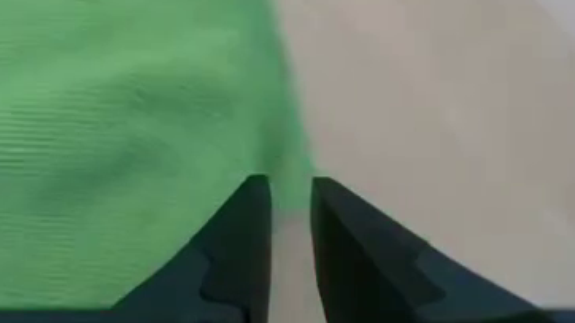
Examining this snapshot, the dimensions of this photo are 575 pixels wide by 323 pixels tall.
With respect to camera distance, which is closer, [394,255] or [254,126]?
[394,255]

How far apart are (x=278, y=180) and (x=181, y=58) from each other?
1.68 inches

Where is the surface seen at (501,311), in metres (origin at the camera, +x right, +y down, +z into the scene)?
(0.022, 0.016, 0.057)

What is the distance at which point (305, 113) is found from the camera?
0.476 ft

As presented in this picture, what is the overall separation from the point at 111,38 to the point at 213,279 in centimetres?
9.5

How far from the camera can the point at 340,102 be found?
0.15 meters

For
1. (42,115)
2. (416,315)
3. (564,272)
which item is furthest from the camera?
(564,272)

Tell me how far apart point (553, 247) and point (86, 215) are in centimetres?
13.1

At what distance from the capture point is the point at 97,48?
0.443 feet

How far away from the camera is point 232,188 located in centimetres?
13.9

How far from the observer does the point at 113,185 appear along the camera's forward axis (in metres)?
0.13

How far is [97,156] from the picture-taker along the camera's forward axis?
0.13 m

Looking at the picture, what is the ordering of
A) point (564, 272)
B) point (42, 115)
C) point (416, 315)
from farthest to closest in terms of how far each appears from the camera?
point (564, 272), point (42, 115), point (416, 315)

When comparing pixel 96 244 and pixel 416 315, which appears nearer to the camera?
pixel 416 315

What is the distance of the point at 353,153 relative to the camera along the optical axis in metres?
0.15

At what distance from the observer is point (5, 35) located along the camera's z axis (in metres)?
0.13

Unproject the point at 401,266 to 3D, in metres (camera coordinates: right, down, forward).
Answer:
(0.015, 0.014, 0.071)

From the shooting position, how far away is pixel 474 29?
16.0 cm

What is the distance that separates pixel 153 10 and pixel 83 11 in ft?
0.06

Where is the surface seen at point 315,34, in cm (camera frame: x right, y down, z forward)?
(0.8, -3.7, 14.8)

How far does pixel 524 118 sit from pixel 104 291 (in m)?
0.13

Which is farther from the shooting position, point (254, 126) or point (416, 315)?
point (254, 126)
